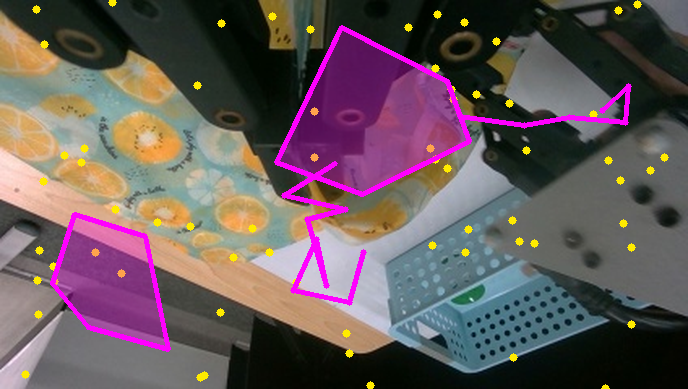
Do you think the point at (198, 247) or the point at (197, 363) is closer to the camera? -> The point at (198, 247)
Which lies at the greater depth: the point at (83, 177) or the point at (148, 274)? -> The point at (148, 274)
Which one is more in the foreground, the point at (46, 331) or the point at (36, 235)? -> The point at (36, 235)
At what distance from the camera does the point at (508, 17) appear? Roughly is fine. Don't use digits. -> Fifty-one millimetres
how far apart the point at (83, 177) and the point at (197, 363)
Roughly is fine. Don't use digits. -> One thousand five hundred ninety-seven millimetres
